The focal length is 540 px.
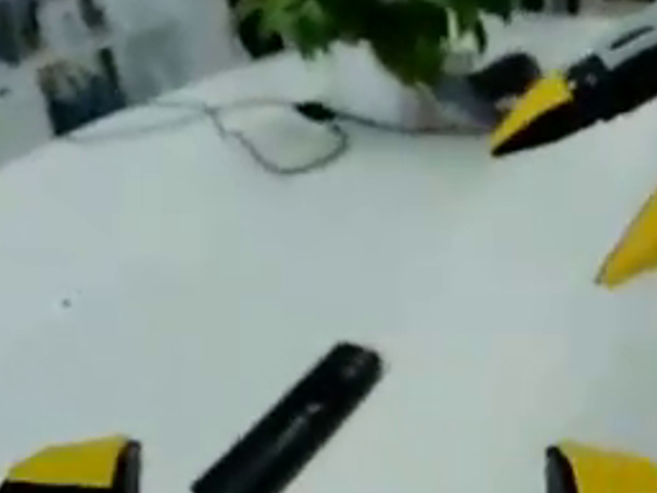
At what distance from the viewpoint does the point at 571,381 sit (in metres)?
0.314

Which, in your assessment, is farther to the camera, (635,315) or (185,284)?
(185,284)

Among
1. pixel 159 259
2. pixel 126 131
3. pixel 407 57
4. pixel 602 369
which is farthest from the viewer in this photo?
pixel 126 131

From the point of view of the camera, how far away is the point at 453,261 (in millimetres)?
451

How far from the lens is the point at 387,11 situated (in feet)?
2.034

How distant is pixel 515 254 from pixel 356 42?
0.357 metres

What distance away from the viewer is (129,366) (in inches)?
15.33

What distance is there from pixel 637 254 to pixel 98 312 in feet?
1.406

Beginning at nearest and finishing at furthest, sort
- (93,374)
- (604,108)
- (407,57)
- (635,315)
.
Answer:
(604,108)
(635,315)
(93,374)
(407,57)

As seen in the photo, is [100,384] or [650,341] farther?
[100,384]

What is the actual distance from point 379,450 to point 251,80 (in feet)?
3.227

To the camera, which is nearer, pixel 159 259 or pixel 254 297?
pixel 254 297

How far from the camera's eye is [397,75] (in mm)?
691

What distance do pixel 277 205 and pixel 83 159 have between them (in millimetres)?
445

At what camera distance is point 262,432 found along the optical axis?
0.306 metres

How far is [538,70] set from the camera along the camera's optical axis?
729mm

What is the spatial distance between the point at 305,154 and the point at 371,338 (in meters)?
0.380

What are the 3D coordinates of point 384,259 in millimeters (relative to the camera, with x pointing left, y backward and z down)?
(-49, -472, 12)

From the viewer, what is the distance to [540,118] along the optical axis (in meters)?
0.224

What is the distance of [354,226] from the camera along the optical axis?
52.7cm

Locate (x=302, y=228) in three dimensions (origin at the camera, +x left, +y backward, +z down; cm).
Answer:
(2.5, -53.7, -1.7)

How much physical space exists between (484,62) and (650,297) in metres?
0.488

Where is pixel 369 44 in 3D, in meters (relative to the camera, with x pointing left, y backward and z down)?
(-0.053, -0.673, -0.263)
